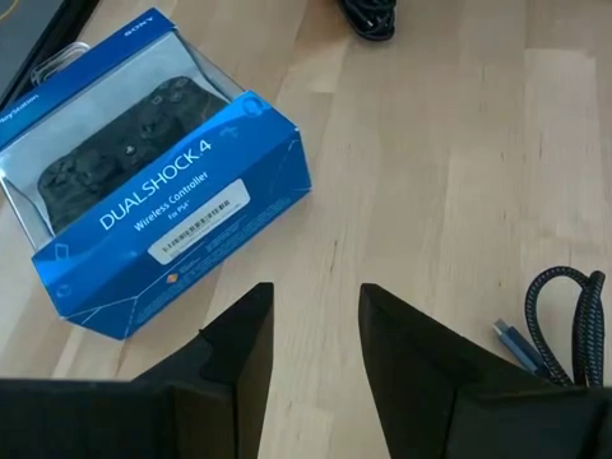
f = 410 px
the surface at column 12, row 296 to the surface at column 153, row 93 straight line (mm):
187
depth reading for the surface at column 553, row 300 (mm):
252
depth excess of the surface at column 12, row 296 over the surface at column 426, row 319 (mm):
209
farther of the surface at column 236, row 231 and the surface at column 449, row 390:
surface at column 236, row 231
